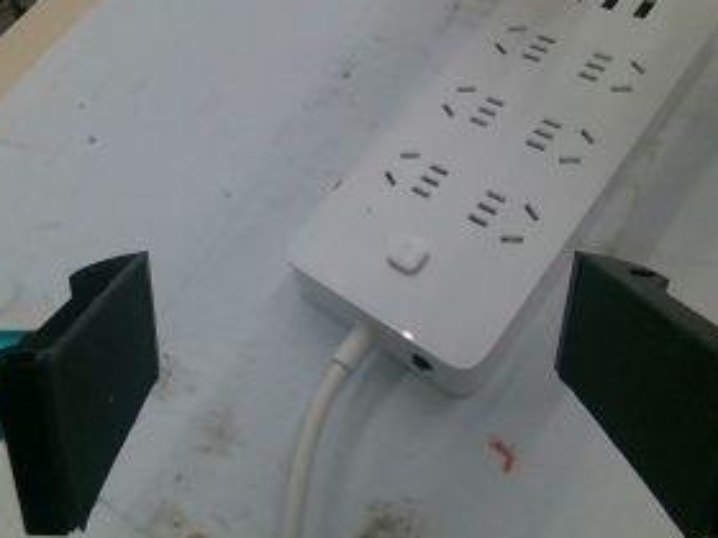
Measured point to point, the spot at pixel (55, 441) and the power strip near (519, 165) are nineteen centimetres apart.
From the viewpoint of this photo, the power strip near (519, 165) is twenty-two centimetres away.
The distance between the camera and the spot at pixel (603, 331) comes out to ten centimetres.
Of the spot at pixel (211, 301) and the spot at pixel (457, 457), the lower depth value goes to the spot at pixel (457, 457).
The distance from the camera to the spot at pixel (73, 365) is seven centimetres.
